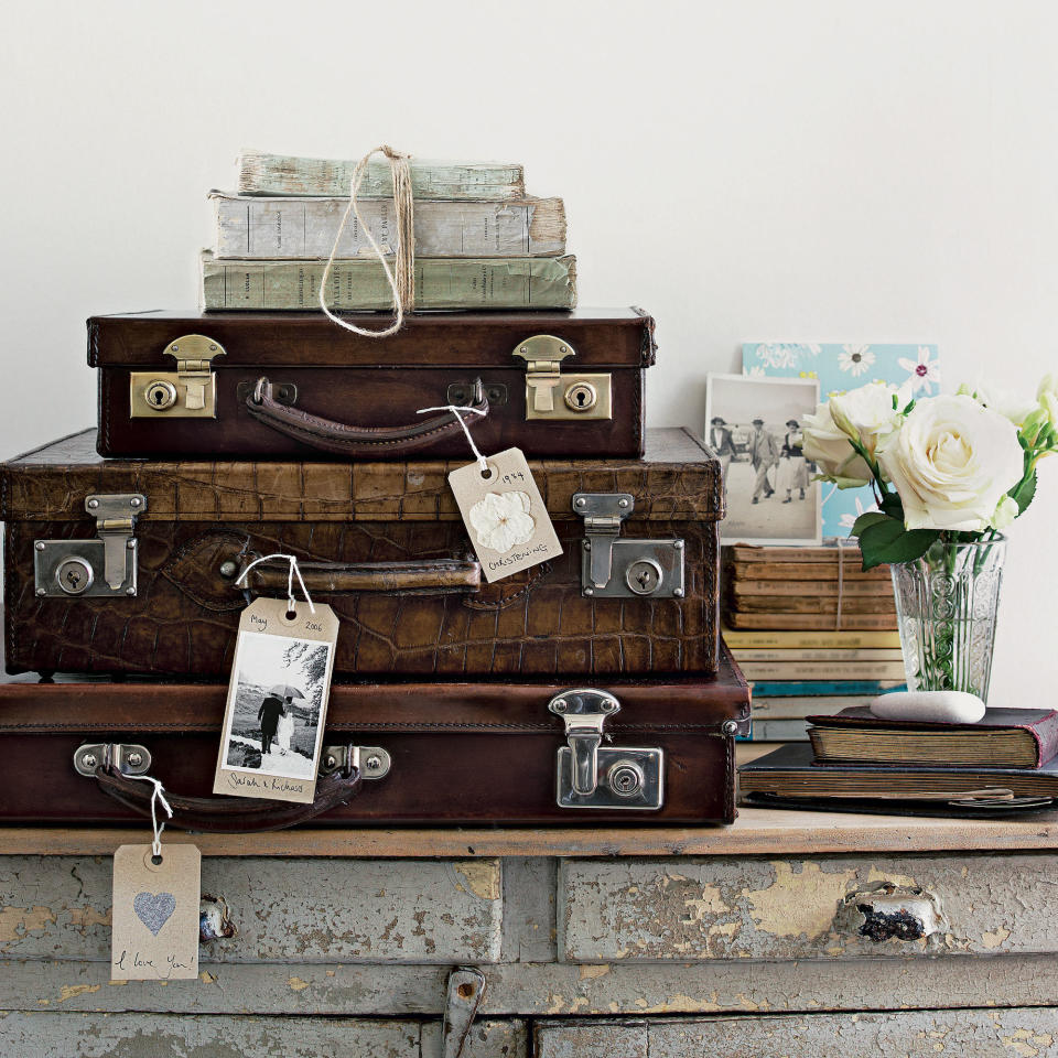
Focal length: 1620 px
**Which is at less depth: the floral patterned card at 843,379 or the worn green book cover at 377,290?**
The worn green book cover.

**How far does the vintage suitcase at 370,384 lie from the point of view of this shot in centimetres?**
Approximately 96.1 centimeters.

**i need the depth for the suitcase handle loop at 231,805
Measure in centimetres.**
Approximately 91.8 centimeters.

